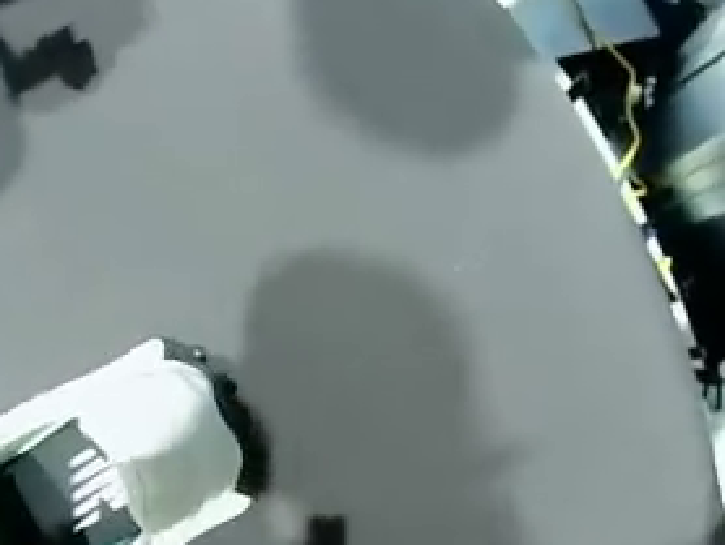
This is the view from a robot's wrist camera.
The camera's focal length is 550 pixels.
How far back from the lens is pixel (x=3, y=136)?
26 cm.
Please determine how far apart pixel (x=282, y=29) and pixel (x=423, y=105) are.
9 cm.
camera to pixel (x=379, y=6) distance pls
31 cm.
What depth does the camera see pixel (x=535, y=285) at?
30 cm.
